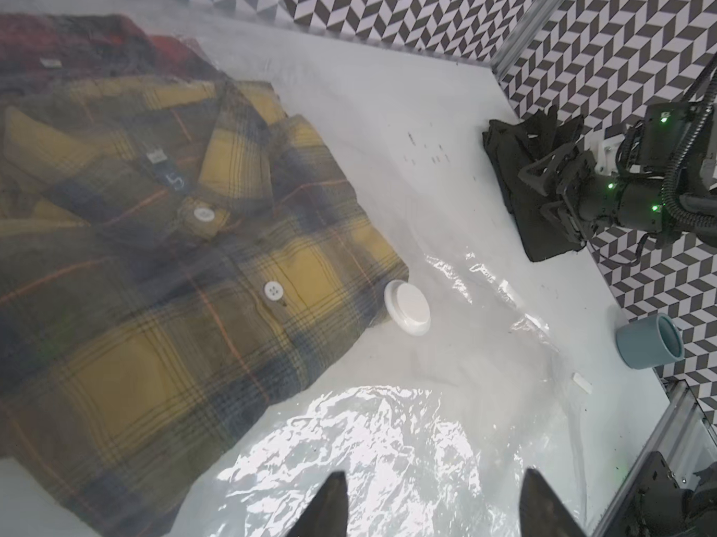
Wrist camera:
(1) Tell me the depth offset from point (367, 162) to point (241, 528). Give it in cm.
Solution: About -20.5 cm
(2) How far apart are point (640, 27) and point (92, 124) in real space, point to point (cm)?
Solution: About 75.1 cm
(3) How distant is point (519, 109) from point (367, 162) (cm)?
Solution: About 45.8 cm
